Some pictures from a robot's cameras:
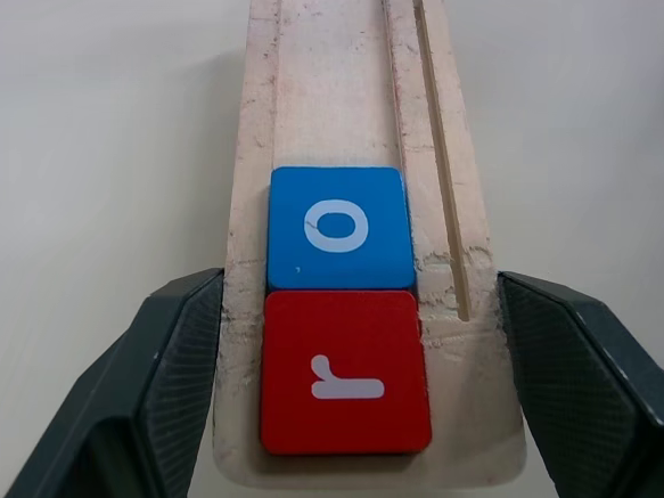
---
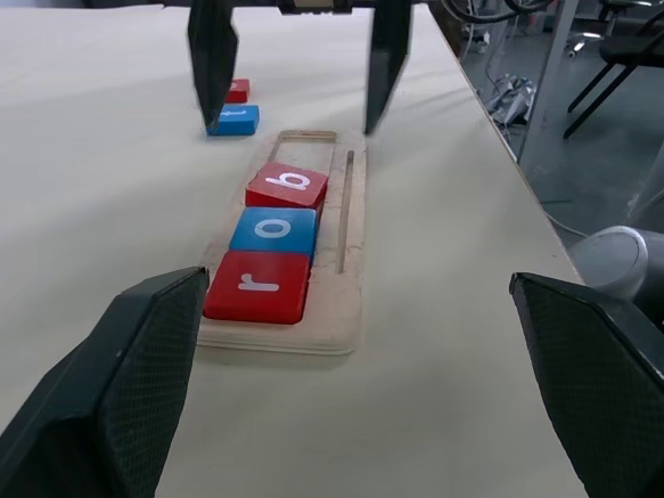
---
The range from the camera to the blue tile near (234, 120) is 246 mm.
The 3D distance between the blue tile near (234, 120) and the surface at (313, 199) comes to 92 mm.
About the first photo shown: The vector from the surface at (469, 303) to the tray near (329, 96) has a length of 67 mm.
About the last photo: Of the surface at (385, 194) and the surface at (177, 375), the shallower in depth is the surface at (177, 375).
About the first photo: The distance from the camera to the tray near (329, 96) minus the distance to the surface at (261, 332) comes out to 32 mm.
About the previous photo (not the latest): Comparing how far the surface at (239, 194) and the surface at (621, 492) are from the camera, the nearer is the surface at (621, 492).
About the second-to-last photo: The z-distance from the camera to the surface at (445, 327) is 93 mm.
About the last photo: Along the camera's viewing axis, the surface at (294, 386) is 123 mm out.
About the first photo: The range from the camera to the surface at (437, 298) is 96 mm.
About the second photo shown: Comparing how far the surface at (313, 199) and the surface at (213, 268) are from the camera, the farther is the surface at (313, 199).
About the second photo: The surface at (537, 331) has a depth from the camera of 91 mm.
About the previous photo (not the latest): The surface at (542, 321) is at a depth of 79 mm.
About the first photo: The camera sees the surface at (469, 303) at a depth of 95 mm.
